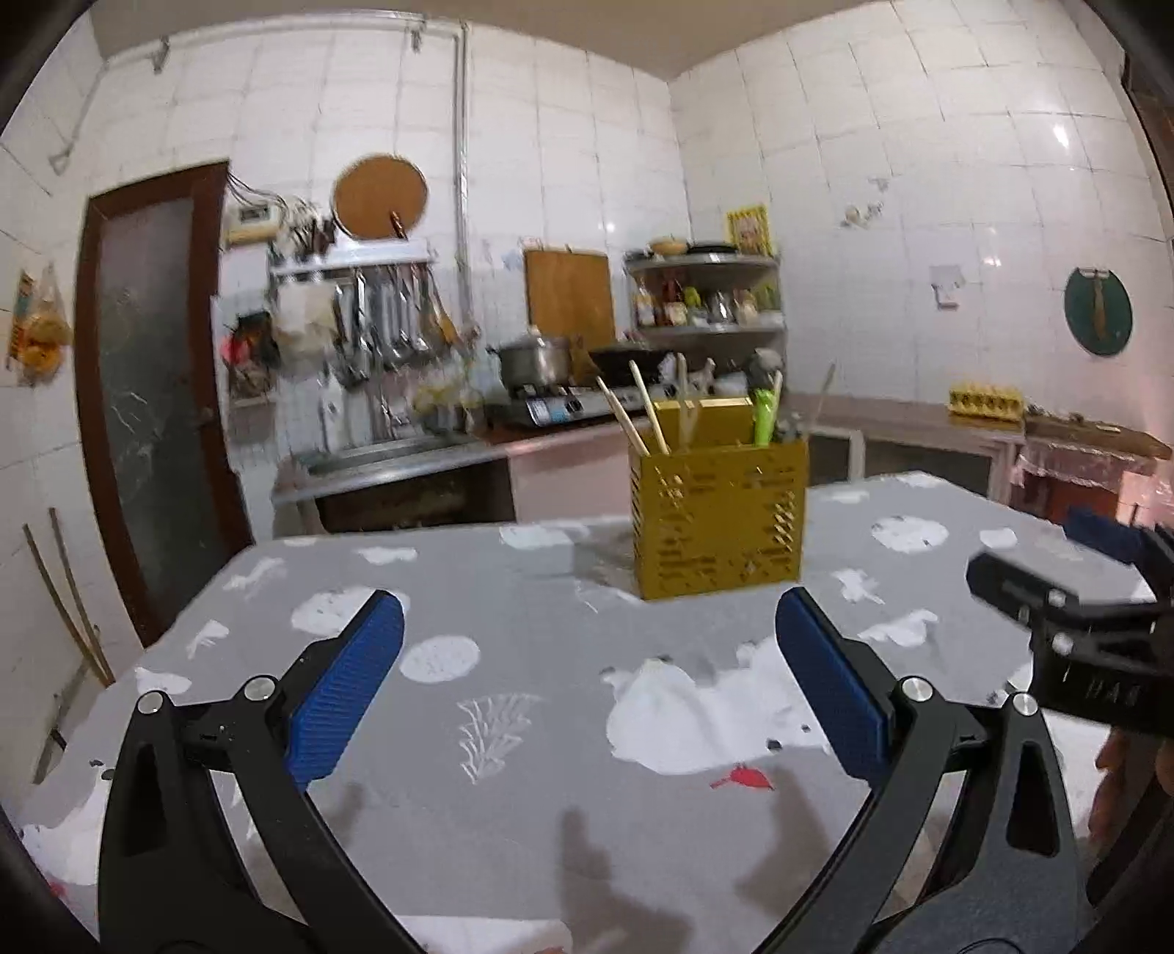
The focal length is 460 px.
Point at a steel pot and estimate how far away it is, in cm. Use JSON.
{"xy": [536, 359], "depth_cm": 139.1}
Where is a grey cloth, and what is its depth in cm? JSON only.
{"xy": [442, 829], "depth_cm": 16.0}
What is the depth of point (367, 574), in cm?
44.0
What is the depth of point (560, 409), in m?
1.313
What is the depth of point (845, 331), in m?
1.699
